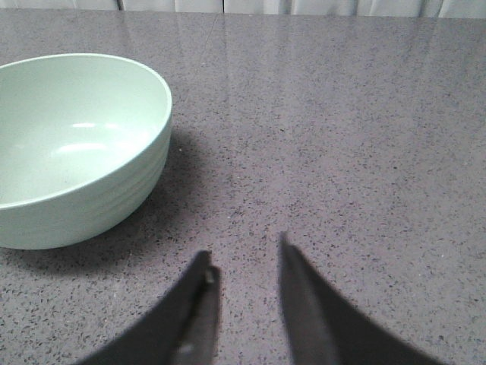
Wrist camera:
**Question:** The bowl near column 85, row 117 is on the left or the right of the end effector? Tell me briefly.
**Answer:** For the bowl, it's left.

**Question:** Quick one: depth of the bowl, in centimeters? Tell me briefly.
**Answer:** That's 38 cm.

